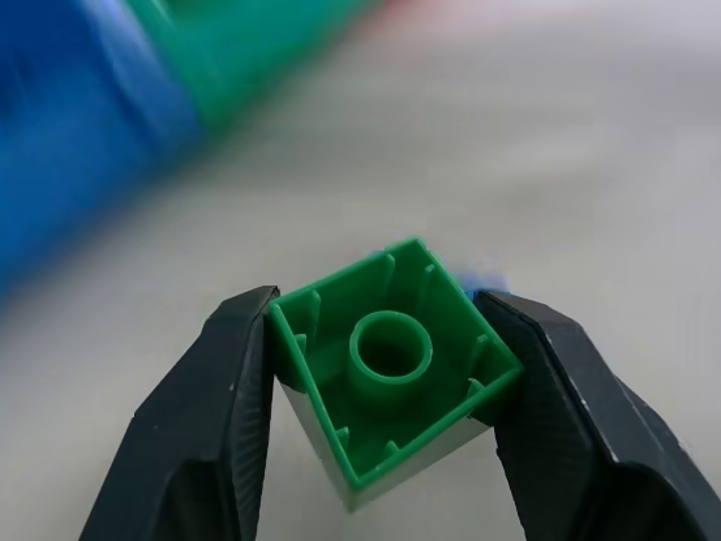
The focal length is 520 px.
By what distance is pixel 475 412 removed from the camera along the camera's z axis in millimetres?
77

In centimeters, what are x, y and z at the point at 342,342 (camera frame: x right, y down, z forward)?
(-0.4, 1.4, 9.8)

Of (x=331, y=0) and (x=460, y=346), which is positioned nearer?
(x=460, y=346)

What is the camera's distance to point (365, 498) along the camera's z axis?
0.244 ft

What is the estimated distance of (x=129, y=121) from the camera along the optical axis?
14.3 cm

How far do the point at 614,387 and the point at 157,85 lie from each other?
13.6 centimetres

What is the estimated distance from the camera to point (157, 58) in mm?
143

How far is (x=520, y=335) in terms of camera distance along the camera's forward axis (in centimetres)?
8.0

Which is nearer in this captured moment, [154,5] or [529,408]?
[529,408]

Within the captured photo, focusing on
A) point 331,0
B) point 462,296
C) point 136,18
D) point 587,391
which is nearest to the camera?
point 587,391

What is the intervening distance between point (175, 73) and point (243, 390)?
113 mm

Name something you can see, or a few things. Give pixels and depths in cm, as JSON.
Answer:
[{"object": "green block", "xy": [394, 360], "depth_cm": 9.5}]

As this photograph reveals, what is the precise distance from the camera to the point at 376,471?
0.070 meters

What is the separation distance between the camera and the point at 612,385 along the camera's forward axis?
0.223 feet

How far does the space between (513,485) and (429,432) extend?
2.0 centimetres

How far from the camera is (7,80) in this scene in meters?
0.159

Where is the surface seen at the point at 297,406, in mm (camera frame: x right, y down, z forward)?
(-11, 23, 87)
